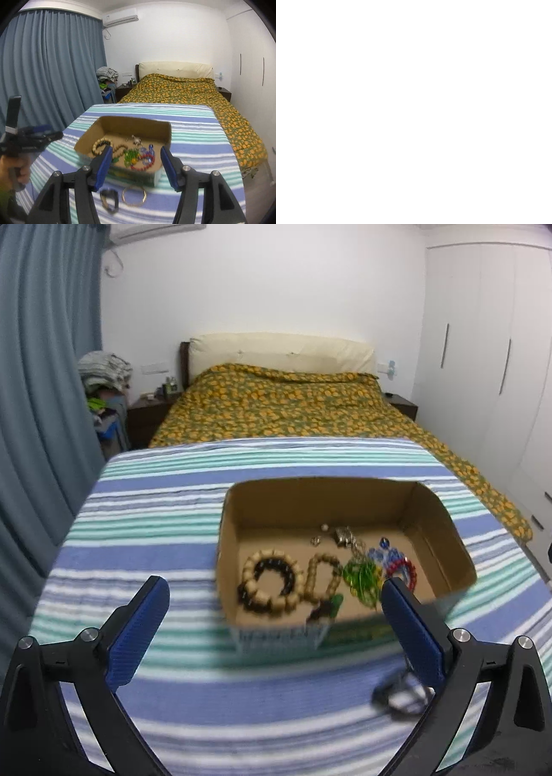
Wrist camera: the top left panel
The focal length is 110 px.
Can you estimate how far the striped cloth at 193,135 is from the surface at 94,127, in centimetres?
About 41.4cm
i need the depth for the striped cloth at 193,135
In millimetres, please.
About 403mm
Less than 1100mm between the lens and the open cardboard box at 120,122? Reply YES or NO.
YES
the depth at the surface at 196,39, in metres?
About 1.427m
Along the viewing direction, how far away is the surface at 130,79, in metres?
About 2.505m
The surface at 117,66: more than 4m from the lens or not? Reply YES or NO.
NO
